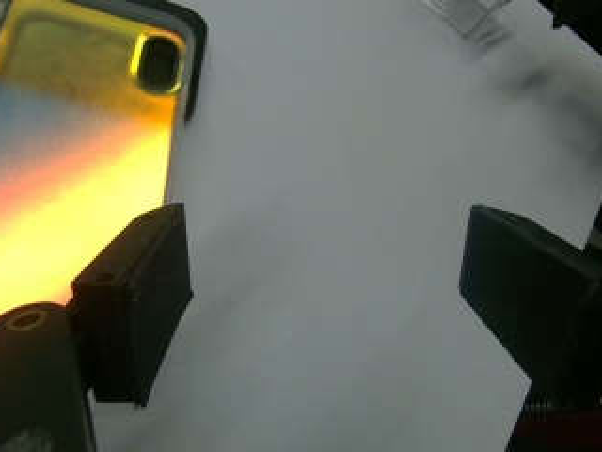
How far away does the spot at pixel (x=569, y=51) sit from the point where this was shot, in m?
0.453 metres
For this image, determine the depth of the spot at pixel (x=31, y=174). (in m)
0.141 metres
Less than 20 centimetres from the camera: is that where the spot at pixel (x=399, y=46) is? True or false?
false
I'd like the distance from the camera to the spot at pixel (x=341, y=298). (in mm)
177 millimetres
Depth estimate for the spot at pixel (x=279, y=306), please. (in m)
0.163 metres
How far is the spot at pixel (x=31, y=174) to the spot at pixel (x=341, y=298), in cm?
12.9 centimetres
